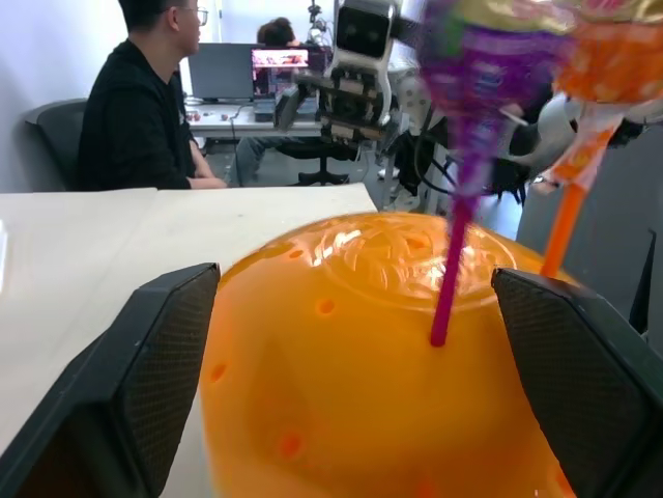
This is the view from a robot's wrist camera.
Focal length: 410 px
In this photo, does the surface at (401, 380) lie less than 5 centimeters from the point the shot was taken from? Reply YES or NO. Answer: NO
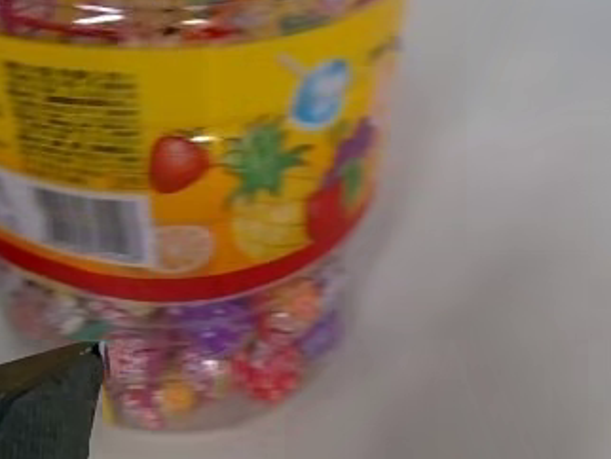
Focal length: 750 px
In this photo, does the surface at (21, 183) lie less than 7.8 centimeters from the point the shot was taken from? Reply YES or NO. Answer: NO
